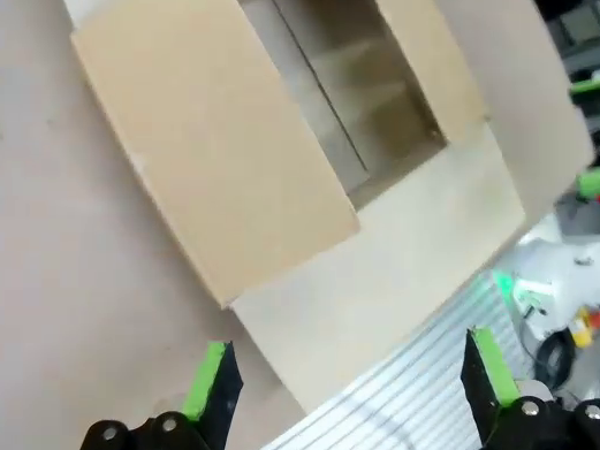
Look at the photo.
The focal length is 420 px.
[request] Let me know the depth of the box at 295,111. Don't use digits.
[reply] twenty-eight centimetres
[request] Which is further into the scene, the surface at 320,237 or the surface at 445,358?
[reply] the surface at 445,358
[request] What's the depth of the surface at 21,411 in this frame? Don't use digits.
[reply] thirty-three centimetres
[request] In this image, is the surface at 158,190 over 18 centimetres away from the camera? Write 1 for yes and 0 for no.
[reply] 1
[request] farther from camera: the surface at 61,443 or the surface at 577,363?
[reply] the surface at 577,363
[request] How far away does the surface at 8,325 sit from the point where this was shot? Don't use digits.
[reply] thirty-four centimetres
